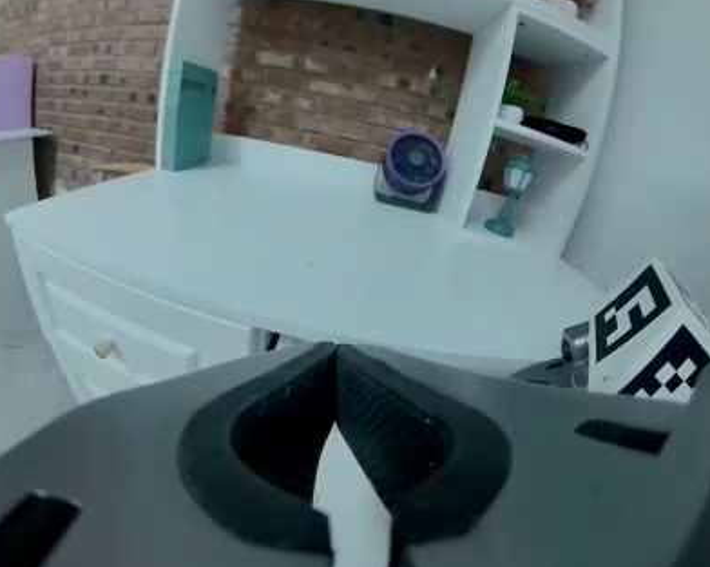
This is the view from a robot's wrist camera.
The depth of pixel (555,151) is 54.9 cm.
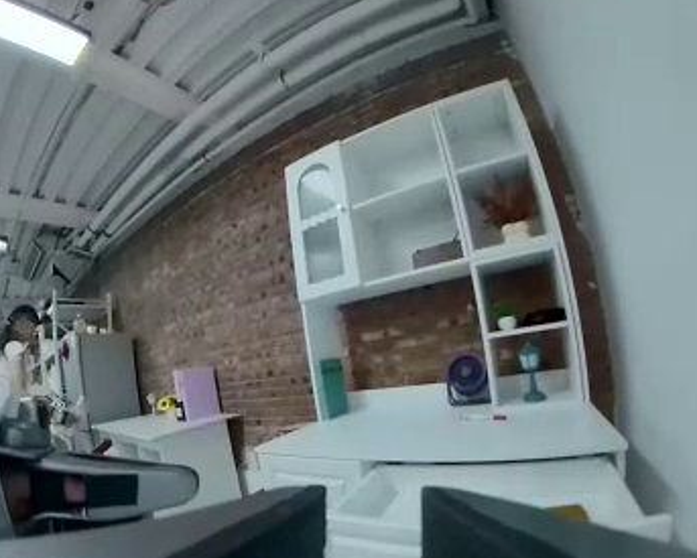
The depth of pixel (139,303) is 260.9 cm.
